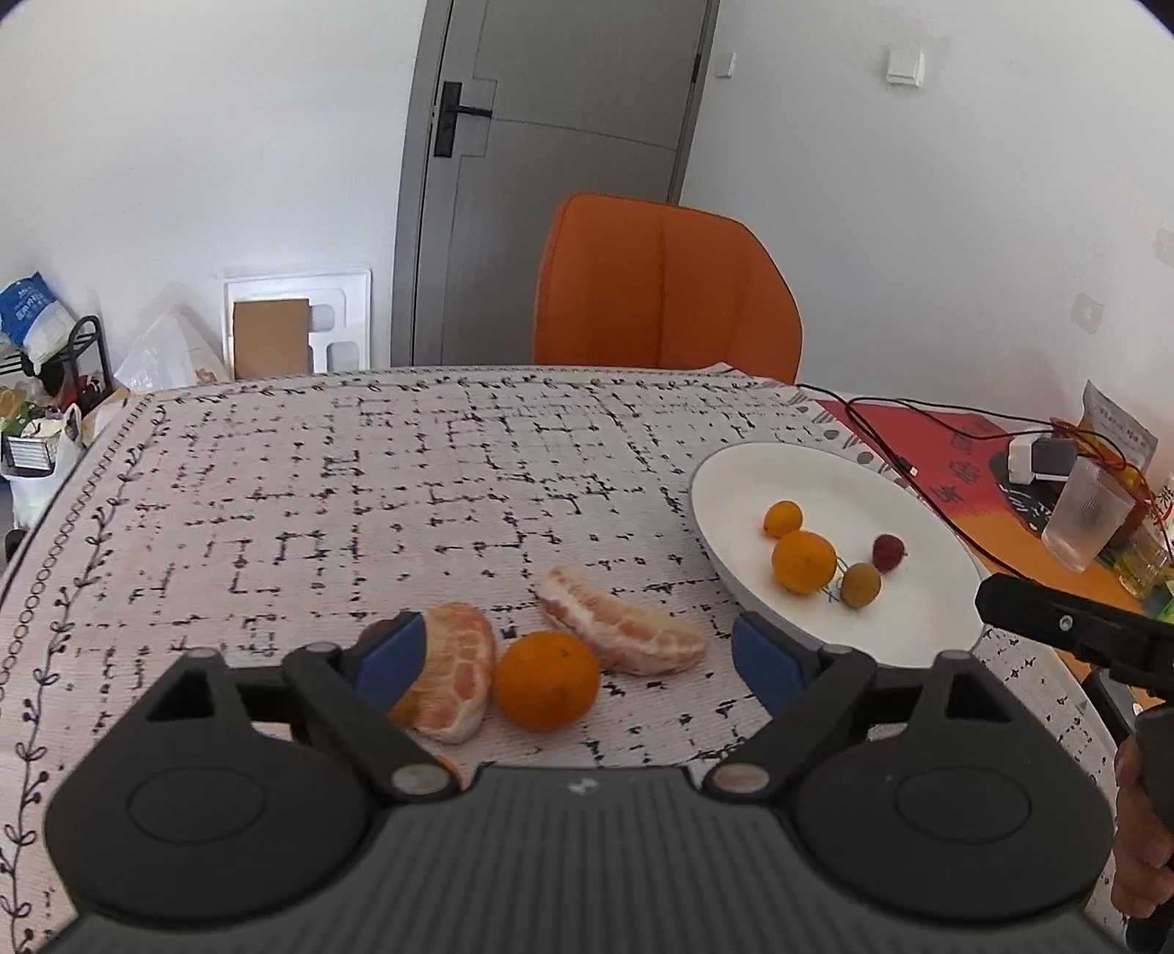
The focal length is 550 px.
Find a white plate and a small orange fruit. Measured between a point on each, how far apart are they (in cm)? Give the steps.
White plate: pixel (923, 610), depth ≈ 29.4 cm
Small orange fruit: pixel (548, 677), depth ≈ 20.0 cm
Difference across the image ≈ 23.1 cm
Depth difference = 29.4 − 20.0 = 9.4 cm
Distance = √(difference across the image² + depth difference²) = √(23.1² + 9.4²) = 24.9 cm
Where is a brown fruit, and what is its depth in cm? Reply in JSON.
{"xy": [862, 577], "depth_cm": 28.9}
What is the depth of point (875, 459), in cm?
45.5
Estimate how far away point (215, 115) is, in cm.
99.4
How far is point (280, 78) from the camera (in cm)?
101.2
